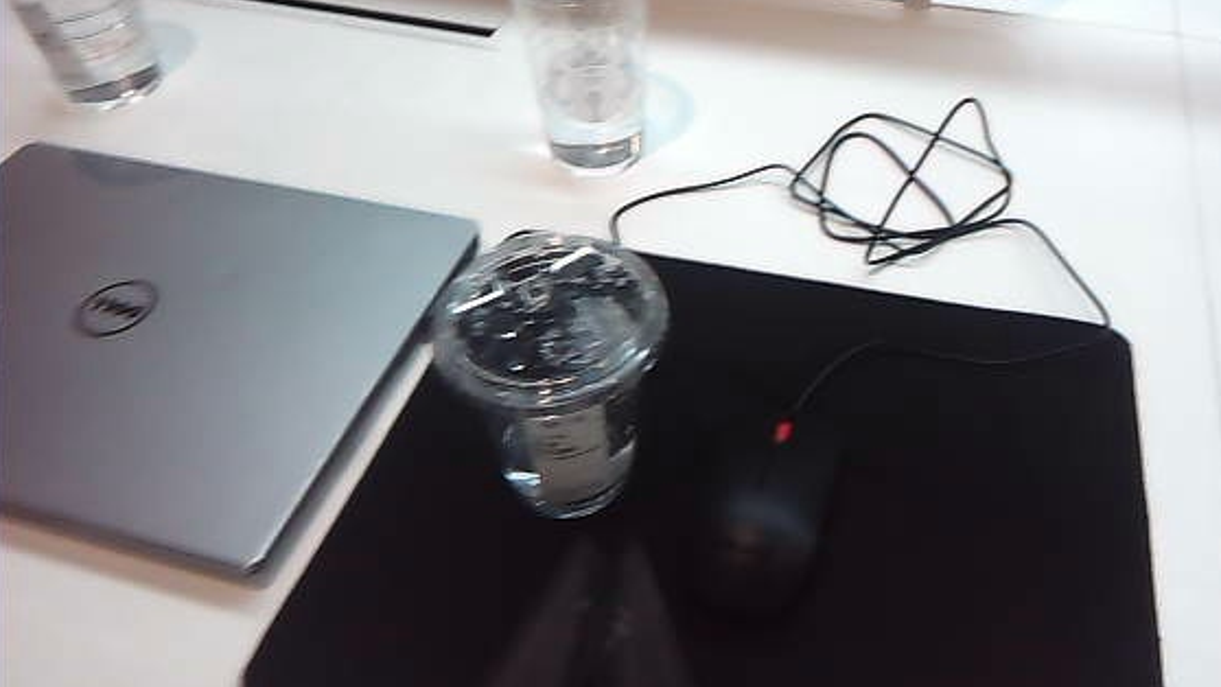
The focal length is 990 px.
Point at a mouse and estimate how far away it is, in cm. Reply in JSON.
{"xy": [769, 508], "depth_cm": 43.0}
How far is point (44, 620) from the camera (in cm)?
43.0
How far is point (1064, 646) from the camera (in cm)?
41.1
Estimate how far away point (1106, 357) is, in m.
0.53
